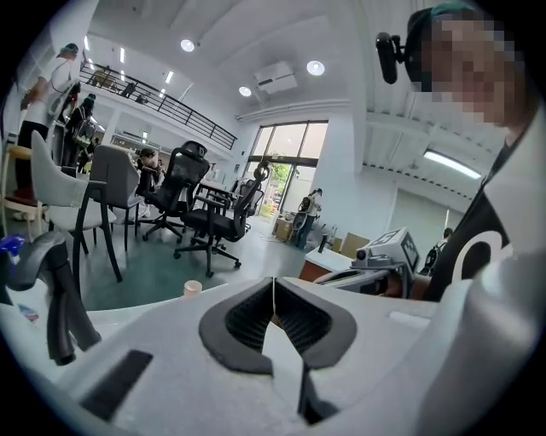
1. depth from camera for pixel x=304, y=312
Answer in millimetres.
70 millimetres
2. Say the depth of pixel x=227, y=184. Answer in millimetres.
6140 millimetres
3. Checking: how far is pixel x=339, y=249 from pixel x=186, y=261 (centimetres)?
349.4 centimetres
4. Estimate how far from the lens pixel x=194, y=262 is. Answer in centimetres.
109.3 centimetres
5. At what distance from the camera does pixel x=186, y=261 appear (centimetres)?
105.9 centimetres
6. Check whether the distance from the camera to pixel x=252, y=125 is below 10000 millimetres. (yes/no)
Yes
